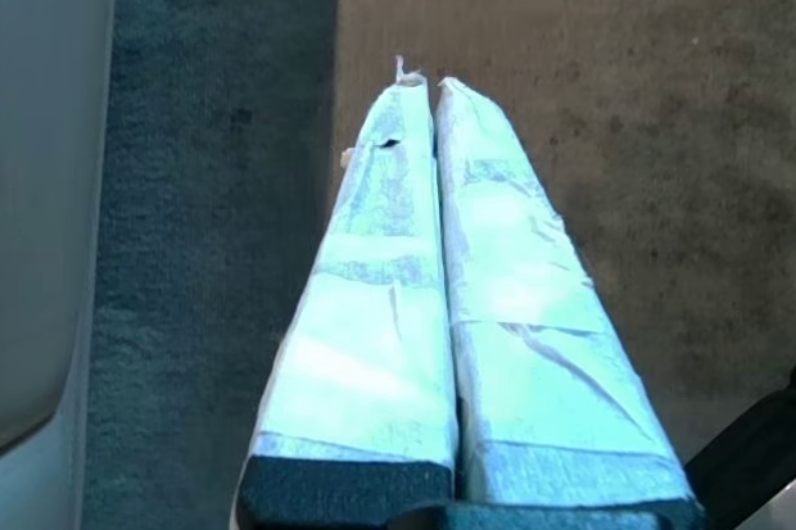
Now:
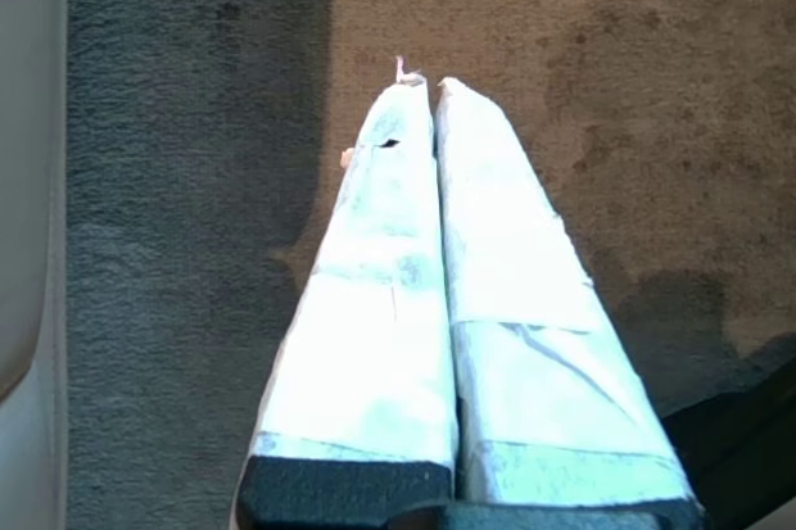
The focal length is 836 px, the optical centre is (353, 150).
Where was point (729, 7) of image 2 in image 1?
[683, 113]
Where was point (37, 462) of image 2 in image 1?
[57, 501]
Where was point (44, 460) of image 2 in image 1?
[62, 502]
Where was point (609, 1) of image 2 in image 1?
[577, 109]
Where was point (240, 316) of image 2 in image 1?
[243, 398]
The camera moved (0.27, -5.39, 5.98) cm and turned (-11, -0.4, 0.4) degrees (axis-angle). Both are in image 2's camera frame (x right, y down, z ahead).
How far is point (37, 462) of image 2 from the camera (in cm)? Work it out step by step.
Same point in image 1: (57, 501)
Lens distortion: small
Corrected for the turn = (57, 501) rotated by (11, 0.4, -0.4) degrees = (82, 326)
Parallax in y = 326 - 462 = -136 px
Pixels from centre = 326 - 150 = 176 px
Depth = (focal length × move down - pixels from centre × move ahead) / parallax = (836 × (-5.39) - 176 × 5.98) / (-136) = (-4506.04 - 1052.48) / (-136) = -5558.52 / (-136) = 40.9 cm
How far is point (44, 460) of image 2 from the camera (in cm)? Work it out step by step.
Same point in image 1: (62, 502)
Lens distortion: small
Corrected for the turn = (62, 502) rotated by (11, 0.4, -0.4) degrees = (87, 326)
Parallax in y = 326 - 460 = -134 px
Pixels from centre = 326 - 150 = 176 px
Depth = (focal length × move down - pixels from centre × move ahead) / parallax = (836 × (-5.39) - 176 × 5.98) / (-134) = (-4506.04 - 1052.48) / (-134) = -5558.52 / (-134) = 41.5 cm
